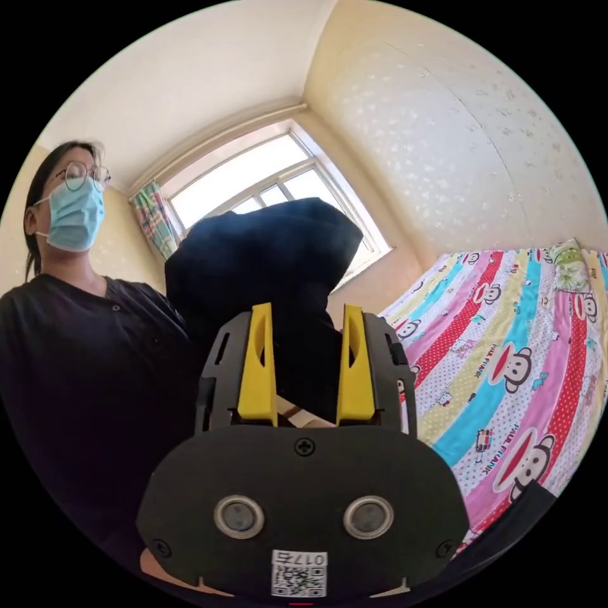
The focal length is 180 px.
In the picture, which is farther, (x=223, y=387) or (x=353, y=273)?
(x=353, y=273)

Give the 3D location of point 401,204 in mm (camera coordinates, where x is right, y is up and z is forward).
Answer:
(960, 1044, 1433)

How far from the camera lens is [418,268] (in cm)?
168.3

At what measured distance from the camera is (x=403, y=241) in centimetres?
165.0

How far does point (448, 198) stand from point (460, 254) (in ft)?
1.568

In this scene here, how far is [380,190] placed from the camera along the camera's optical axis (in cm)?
154.9

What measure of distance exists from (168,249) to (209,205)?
0.743m

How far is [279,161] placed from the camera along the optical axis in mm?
1682

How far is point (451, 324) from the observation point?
2.325 feet

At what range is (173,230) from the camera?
141.9 cm

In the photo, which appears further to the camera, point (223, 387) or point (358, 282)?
point (358, 282)

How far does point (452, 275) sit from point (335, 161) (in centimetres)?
161.7

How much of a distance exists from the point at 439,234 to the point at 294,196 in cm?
155.4

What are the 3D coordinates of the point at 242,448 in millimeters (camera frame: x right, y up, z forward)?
(-19, -42, 42)

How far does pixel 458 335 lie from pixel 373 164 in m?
1.751

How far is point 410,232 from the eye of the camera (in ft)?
5.146

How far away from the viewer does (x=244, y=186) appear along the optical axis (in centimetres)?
168.5

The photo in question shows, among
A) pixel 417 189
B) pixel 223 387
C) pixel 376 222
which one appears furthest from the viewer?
pixel 376 222

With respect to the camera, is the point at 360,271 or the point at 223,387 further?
the point at 360,271

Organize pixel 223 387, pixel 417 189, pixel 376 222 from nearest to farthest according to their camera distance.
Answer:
1. pixel 223 387
2. pixel 417 189
3. pixel 376 222

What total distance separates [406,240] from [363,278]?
692 millimetres

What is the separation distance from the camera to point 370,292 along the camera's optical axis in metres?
1.674

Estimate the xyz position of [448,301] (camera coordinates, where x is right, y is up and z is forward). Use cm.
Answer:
(85.5, 4.3, 85.0)
